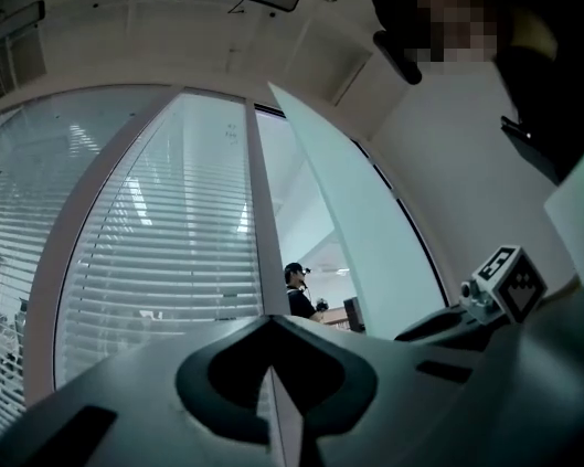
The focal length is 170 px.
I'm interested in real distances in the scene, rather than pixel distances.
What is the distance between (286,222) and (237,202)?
287.8 cm

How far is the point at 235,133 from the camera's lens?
566mm

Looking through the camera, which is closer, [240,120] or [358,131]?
[240,120]

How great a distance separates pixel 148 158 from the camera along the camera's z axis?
1.110ft

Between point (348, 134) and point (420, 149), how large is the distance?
1.860 feet

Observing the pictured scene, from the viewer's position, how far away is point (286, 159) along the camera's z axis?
8.489 ft

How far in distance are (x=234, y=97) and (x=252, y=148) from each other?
1.900ft

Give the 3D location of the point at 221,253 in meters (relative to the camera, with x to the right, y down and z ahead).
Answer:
(-0.144, 0.041, 0.320)

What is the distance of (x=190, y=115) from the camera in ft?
1.709

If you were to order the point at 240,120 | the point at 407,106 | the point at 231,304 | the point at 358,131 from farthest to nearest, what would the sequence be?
the point at 358,131 > the point at 407,106 > the point at 240,120 > the point at 231,304

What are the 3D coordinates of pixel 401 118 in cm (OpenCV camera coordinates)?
(94.4, -95.8, 112.8)

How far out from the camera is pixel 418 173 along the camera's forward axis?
105.8cm

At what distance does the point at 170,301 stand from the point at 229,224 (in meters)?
0.201

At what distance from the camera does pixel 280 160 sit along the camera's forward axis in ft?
8.445

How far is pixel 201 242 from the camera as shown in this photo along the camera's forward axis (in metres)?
0.311

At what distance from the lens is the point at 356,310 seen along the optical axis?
1674 millimetres

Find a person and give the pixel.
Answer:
(298, 287)

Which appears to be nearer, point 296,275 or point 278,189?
point 296,275
